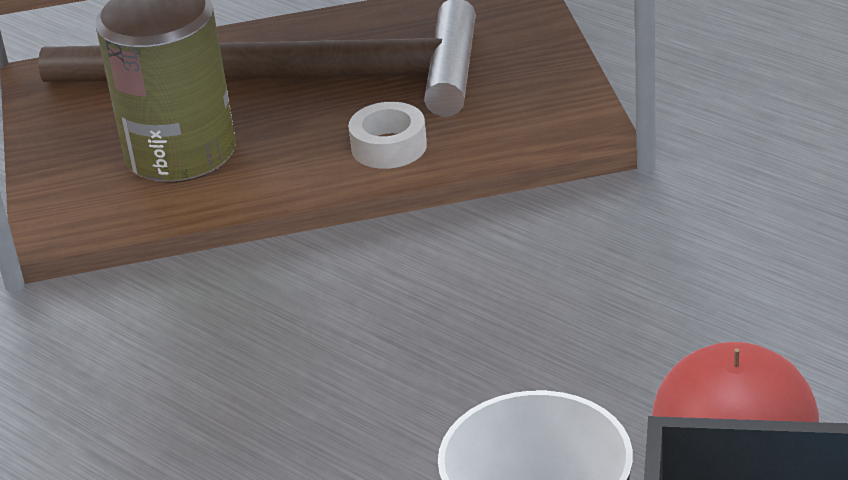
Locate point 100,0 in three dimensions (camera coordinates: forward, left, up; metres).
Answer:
(1.441, 0.249, 0.185)

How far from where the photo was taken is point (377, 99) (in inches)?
49.99

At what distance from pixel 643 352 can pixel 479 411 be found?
0.645ft

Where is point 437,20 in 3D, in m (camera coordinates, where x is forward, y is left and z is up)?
(1.309, -0.009, 0.154)

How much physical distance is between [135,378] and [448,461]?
0.272 m

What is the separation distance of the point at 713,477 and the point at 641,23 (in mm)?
371

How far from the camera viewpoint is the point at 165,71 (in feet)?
3.788

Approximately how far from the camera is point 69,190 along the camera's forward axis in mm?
1212

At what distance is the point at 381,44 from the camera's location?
1.278m

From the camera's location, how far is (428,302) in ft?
3.653

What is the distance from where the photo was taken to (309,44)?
4.217 feet

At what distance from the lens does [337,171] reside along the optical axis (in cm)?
120.5

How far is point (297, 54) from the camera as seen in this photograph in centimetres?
128.2

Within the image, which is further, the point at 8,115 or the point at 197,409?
the point at 8,115

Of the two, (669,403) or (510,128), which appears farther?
(510,128)

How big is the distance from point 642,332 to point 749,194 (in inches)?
5.90

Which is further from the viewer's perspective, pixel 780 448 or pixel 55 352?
pixel 55 352
